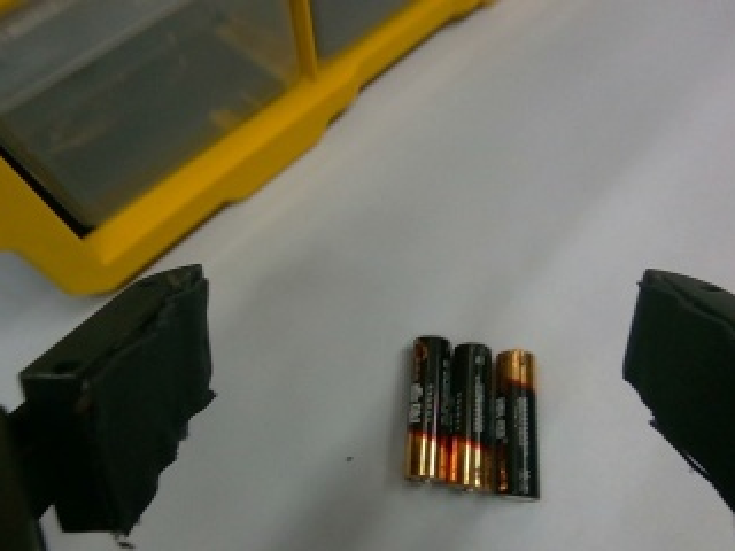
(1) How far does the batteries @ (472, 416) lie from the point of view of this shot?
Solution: Close to 16.7 cm.
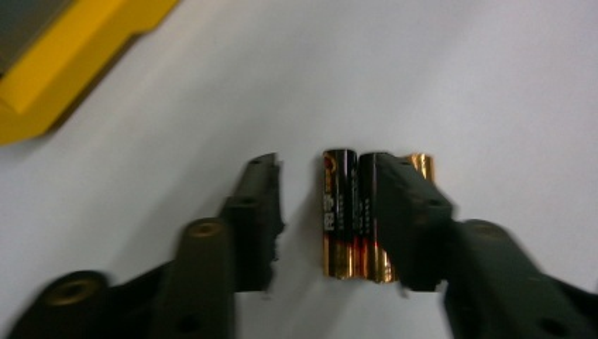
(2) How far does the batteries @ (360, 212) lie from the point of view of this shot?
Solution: Close to 11.2 cm.
